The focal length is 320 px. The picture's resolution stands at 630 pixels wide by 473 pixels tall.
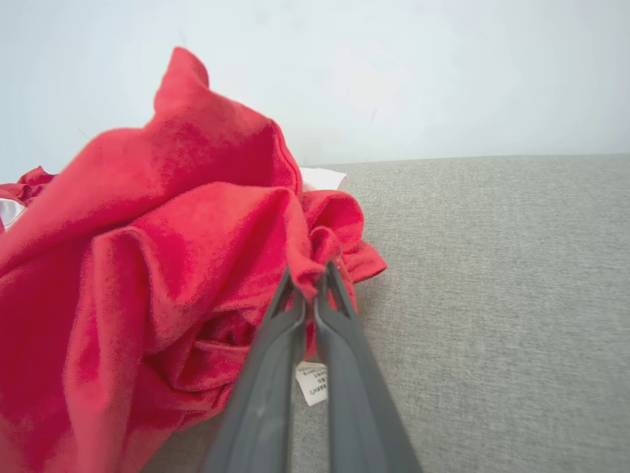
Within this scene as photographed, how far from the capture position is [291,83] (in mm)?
484

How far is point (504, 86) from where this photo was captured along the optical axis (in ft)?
1.321

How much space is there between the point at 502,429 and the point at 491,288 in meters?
0.075

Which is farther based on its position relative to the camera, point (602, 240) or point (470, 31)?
point (470, 31)

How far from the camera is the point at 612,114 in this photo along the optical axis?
1.252 ft

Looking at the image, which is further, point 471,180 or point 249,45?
point 249,45

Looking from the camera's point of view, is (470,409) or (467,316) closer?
(470,409)

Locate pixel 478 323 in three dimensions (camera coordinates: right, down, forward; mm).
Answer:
(83, 44, 159)

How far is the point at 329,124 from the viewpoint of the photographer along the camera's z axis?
501 millimetres

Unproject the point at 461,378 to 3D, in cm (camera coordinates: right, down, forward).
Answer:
(6.7, 6.5, 14.1)

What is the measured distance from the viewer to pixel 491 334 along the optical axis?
0.153 metres

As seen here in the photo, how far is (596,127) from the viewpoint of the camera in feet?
1.295

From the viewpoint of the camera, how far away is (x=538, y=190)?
0.786ft

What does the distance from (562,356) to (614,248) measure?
0.088 meters

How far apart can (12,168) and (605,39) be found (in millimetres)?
1169

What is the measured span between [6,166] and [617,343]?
1.161 meters

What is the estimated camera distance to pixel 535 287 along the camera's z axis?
169mm

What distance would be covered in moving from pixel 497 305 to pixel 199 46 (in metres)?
0.525

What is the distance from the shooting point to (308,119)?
0.507 metres

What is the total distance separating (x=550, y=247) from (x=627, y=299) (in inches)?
1.86

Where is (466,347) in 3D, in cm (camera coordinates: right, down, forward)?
(7.4, 5.4, 15.1)

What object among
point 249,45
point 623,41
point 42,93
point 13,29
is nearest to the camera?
point 623,41

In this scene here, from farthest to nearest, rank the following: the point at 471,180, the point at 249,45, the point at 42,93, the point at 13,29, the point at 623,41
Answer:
1. the point at 42,93
2. the point at 13,29
3. the point at 249,45
4. the point at 623,41
5. the point at 471,180
